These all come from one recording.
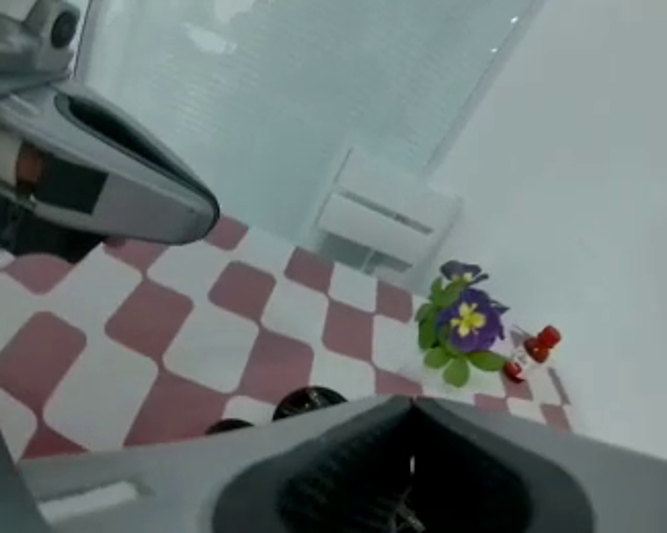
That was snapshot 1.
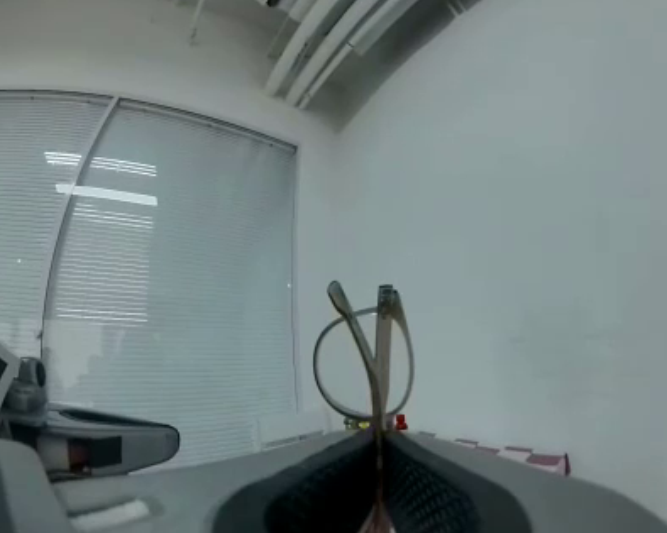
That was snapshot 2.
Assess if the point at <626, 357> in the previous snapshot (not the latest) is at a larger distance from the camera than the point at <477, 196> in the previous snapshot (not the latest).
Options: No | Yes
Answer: No
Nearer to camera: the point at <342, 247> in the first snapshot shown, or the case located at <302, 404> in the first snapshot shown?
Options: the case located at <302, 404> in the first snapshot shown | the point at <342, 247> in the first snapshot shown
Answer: the case located at <302, 404> in the first snapshot shown
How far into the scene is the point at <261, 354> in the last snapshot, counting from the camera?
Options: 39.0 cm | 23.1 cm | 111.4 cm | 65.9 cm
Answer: 111.4 cm
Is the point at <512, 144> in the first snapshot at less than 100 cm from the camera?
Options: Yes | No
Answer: Yes
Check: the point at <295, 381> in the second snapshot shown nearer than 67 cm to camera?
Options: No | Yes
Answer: No
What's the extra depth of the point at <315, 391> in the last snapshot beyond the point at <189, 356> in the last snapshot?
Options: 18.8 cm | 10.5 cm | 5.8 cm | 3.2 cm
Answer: 18.8 cm
